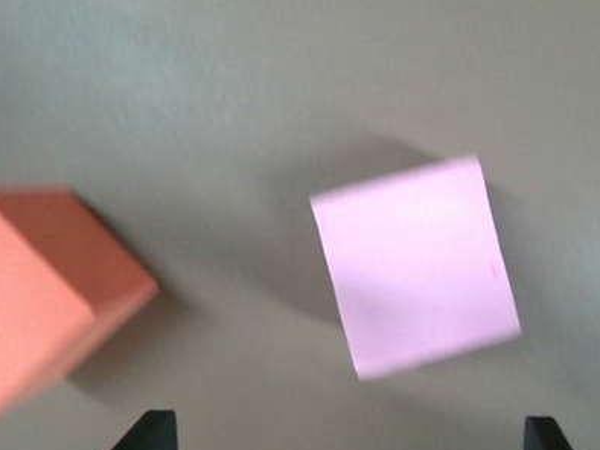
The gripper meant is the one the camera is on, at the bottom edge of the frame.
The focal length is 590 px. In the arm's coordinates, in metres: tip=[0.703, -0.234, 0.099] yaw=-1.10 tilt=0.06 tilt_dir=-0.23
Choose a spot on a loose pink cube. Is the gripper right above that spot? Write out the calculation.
Loose pink cube: at (416, 264)
Going straight down, the gripper lands at: (357, 352)
Offset right in the picture: about 0.022 m
Offset up in the picture: about 0.046 m
Picture right, in the arm's axes = (cos(yaw), sin(yaw)) = (cos(-1.10), sin(-1.10)) = (0.454, -0.891)
Picture up, in the arm's axes = (-sin(yaw), cos(yaw)) = (0.891, 0.454)
Move = offset right * picture right + offset up * picture up = 0.022 * (0.454, -0.891) + 0.046 * (0.891, 0.454) = (0.051, 0.001) m
New position = tip + move = (0.703, -0.234) + (0.051, 0.001) = (0.754, -0.233) m
Length of the move = sqrt(0.051^2 + 0.001^2) = 0.051 m
Lined up (within 0.02 m)? 0.051 >= 0.02, so no
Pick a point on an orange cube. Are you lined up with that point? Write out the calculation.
Orange cube: at (3, 299)
Going straight down, the gripper lands at: (357, 352)
Offset right in the picture: about -0.121 m
Offset up in the picture: about 0.036 m
Picture right, in the arm's axes = (cos(yaw), sin(yaw)) = (cos(-1.10), sin(-1.10)) = (0.454, -0.891)
Picture up, in the arm's axes = (-sin(yaw), cos(yaw)) = (0.891, 0.454)
Move = offset right * picture right + offset up * picture up = -0.121 * (0.454, -0.891) + 0.036 * (0.891, 0.454) = (-0.023, 0.124) m
New position = tip + move = (0.703, -0.234) + (-0.023, 0.124) = (0.680, -0.110) m
Length of the move = sqrt((-0.023)^2 + 0.124^2) = 0.126 m
Lined up (within 0.02 m)? 0.126 >= 0.02, so no
